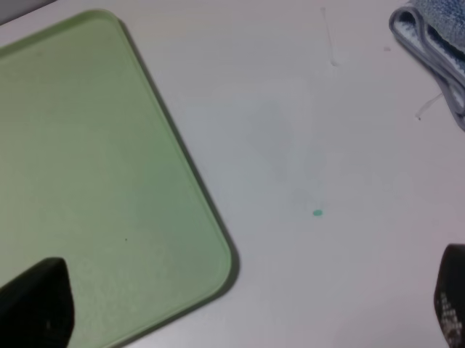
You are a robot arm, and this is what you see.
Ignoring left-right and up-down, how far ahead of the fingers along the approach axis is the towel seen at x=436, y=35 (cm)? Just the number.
34.9

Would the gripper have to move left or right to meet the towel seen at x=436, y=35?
right

